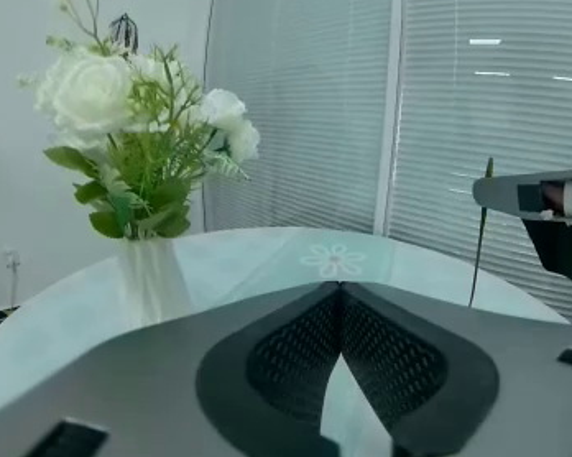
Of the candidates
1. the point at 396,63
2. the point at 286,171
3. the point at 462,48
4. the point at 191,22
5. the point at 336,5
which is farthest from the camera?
the point at 191,22

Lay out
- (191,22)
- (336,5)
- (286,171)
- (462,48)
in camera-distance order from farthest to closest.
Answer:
(191,22)
(286,171)
(336,5)
(462,48)

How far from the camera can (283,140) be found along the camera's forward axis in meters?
0.946

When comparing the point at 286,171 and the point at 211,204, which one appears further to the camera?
the point at 211,204

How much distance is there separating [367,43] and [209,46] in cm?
100.2

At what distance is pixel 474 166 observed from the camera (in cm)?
50.8

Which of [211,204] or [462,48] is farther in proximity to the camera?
[211,204]

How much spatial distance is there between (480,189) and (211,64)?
1447 mm

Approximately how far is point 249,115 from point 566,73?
45.43 inches

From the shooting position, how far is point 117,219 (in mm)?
192

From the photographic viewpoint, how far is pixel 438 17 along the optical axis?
1.373 feet

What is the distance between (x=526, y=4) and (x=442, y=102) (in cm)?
35.8

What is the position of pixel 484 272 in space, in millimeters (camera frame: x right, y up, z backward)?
(484, -140, -517)

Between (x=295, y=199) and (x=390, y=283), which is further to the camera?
(x=295, y=199)

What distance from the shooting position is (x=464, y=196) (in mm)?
552

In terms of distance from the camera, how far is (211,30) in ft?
3.664

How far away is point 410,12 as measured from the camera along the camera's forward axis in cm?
46.3

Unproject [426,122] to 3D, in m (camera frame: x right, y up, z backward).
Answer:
(0.378, 0.278, -0.556)

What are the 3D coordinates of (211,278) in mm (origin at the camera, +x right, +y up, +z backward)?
(-155, -106, -540)

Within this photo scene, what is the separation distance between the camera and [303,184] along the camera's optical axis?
936 mm

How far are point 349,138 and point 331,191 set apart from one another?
0.200 metres

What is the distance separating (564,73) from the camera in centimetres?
26.5

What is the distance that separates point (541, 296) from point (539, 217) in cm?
65.9
